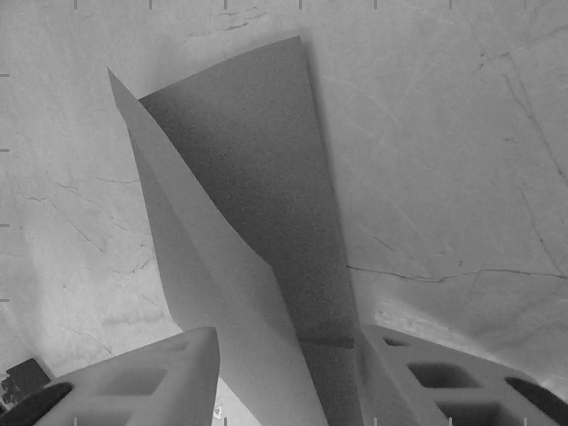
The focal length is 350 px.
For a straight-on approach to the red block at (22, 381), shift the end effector 204 mm left and 165 mm down.
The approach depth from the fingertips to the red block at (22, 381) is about 117 mm.
